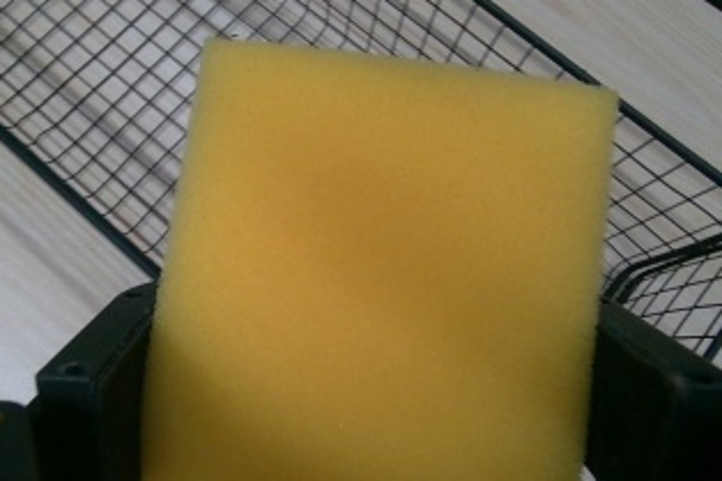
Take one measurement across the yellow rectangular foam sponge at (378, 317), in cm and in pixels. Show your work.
Actual size ~ 6.3 cm
Endpoints: (159, 290), (595, 344)
Size in the image = sqrt((595 - 159)**2 + (344 - 290)**2) = 439 px
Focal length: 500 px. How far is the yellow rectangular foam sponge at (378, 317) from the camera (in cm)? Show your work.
Distance = focal length * actual size / size in the image = 500 * 6.3 / 439 = 7.2 cm
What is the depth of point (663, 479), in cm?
6.2
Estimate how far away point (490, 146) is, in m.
0.070
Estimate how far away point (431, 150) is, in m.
0.070
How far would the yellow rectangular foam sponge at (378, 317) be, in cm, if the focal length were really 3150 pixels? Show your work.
Distance = focal length * actual size / size in the image = 3150 * 6.3 / 439 = 45.2 cm
